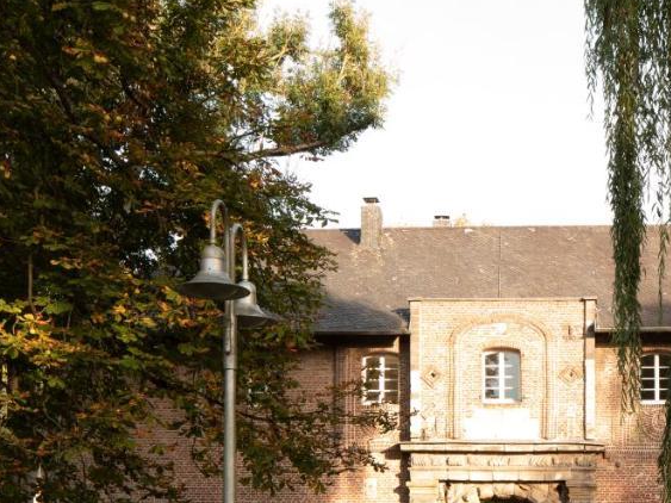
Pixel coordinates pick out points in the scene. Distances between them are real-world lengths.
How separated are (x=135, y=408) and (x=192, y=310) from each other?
0.99 m

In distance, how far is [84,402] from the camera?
10921 millimetres

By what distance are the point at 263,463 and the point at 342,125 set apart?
9180mm

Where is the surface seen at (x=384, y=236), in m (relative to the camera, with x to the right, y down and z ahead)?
(1.22, -0.36, 29.86)

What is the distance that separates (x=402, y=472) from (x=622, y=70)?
18265 millimetres

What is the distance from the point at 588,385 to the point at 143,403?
55.7ft

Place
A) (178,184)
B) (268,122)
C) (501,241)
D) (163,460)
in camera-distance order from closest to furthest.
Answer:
(178,184) < (268,122) < (163,460) < (501,241)

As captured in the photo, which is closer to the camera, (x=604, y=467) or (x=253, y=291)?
(x=253, y=291)

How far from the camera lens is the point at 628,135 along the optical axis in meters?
9.17

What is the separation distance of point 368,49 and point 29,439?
11850 mm

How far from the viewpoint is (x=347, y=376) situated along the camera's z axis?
26.2 m

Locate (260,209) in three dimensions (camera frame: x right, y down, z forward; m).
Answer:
(-0.75, -0.42, 12.56)

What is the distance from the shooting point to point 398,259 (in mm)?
29102

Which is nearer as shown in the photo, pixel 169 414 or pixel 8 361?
pixel 8 361

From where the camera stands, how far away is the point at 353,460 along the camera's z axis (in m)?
13.2

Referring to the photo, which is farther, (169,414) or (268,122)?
(169,414)

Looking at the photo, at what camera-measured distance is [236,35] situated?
1709cm

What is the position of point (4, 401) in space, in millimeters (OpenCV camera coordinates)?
(-2620, 1203, 9874)

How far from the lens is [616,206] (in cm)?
943

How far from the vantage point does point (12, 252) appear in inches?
440

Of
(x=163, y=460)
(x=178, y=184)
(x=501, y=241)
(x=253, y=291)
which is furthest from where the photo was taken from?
(x=501, y=241)

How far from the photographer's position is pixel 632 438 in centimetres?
2542

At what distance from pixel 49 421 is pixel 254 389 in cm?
237
